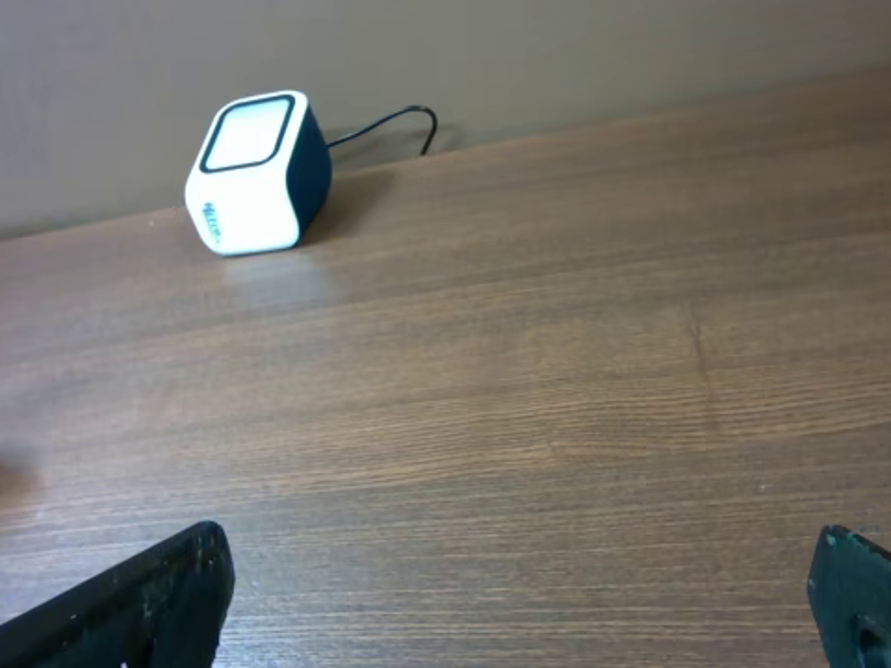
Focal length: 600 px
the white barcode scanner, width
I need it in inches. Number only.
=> 4.5
